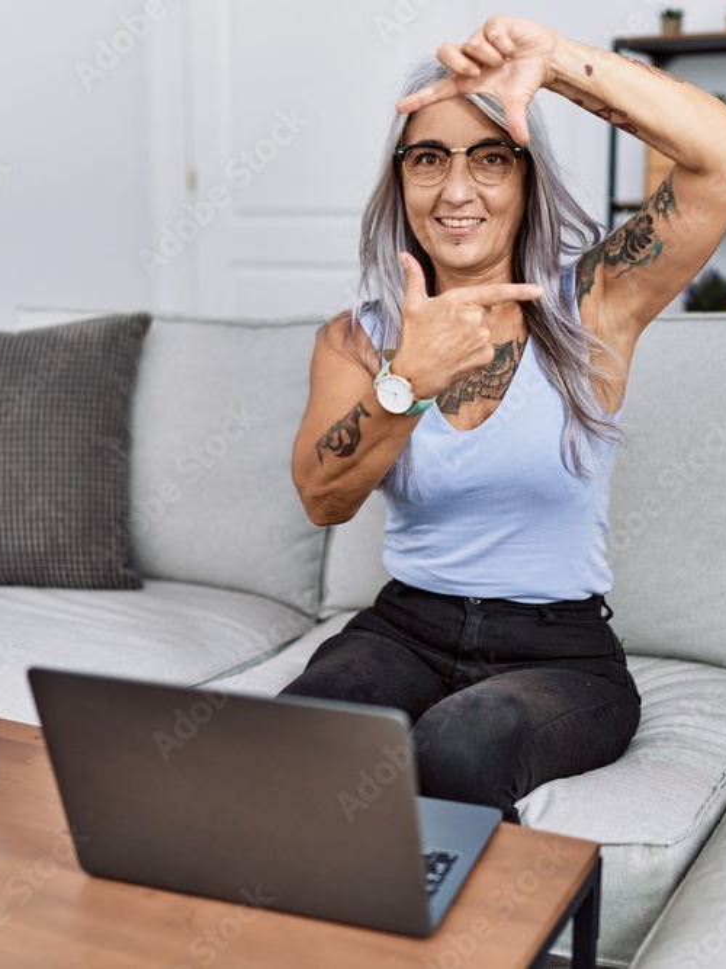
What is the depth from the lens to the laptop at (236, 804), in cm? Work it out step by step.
Edges: (41, 732), (501, 819)
Actual size across the line of sight ≈ 34.4 cm
Size in pixels = √((501 − 41)² + (819 − 732)²) = 468 px
Focal length ≈ 1310 px
Distance = focal length × actual size ÷ size in pixels = 1310 × 34.4 ÷ 468 = 96.3 cm
